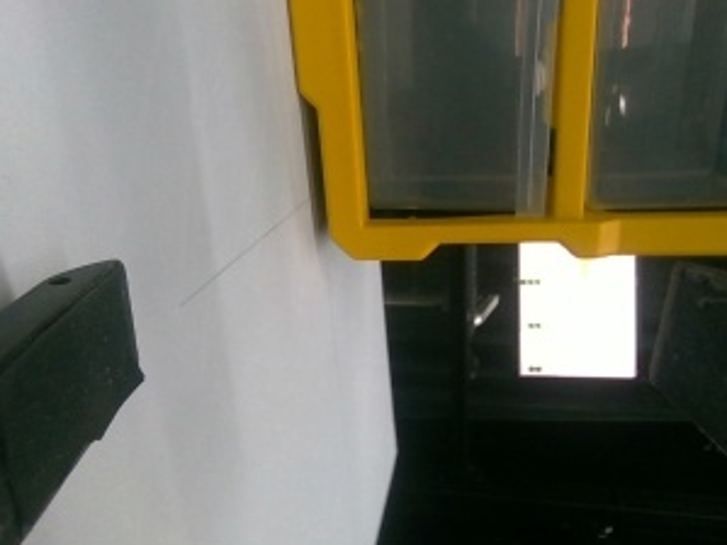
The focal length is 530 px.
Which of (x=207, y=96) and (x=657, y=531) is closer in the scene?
(x=207, y=96)

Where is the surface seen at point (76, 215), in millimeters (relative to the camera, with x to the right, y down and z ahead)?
(-56, -11, 100)

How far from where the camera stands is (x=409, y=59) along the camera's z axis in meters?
0.222

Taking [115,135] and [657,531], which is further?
[657,531]

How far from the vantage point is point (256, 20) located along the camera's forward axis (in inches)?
7.18

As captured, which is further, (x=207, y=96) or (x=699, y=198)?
(x=699, y=198)

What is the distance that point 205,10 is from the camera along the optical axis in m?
0.147

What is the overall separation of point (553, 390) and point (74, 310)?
1467mm

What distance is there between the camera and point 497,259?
5.478 feet

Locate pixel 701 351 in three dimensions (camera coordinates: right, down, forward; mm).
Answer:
(51, 12, 80)

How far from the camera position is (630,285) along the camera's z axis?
150.4 cm

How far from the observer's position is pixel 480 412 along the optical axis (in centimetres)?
125.8

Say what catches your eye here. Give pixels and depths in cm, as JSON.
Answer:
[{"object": "yellow drawer cabinet", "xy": [468, 234], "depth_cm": 23.1}]

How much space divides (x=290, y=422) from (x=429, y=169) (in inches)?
4.93

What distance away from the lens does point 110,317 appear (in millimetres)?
76

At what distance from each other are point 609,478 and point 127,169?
4.276 feet

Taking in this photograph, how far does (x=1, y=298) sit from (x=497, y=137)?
0.192 m

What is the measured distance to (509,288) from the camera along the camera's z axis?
65.41 inches
